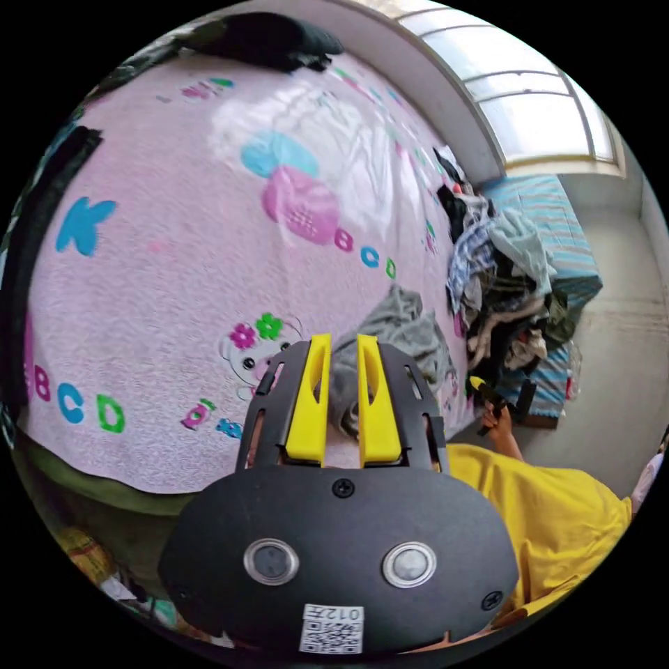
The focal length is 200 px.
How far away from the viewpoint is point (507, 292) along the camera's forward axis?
33.67 inches

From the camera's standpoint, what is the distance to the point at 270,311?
0.306 m

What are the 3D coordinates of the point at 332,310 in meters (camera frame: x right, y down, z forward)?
(-0.009, -0.058, 0.379)

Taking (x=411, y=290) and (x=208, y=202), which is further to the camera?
(x=411, y=290)

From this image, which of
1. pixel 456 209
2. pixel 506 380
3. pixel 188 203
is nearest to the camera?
pixel 188 203

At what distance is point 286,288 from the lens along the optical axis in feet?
1.051

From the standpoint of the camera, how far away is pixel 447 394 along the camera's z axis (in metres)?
0.792

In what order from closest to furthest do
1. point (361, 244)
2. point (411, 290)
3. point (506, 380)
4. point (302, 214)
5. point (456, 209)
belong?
point (302, 214)
point (361, 244)
point (411, 290)
point (456, 209)
point (506, 380)

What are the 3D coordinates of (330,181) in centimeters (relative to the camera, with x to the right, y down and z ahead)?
(-1.6, -37.2, 37.1)

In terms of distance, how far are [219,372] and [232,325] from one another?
0.071m

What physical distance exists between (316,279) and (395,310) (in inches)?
8.92

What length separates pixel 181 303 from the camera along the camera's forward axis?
217mm

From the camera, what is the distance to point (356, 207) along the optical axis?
0.419 metres

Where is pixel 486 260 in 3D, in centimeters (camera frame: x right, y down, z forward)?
(77.5, -41.3, 79.6)

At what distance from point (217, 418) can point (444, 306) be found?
0.843 m

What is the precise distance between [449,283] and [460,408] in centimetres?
69.8

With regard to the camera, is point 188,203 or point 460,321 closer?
point 188,203

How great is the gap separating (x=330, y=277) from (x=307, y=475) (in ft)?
1.197

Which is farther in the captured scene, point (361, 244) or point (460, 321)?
point (460, 321)

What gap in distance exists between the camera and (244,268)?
0.274 m

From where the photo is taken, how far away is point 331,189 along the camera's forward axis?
1.222ft

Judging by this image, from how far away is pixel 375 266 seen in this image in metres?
0.452

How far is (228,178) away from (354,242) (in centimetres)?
29.3
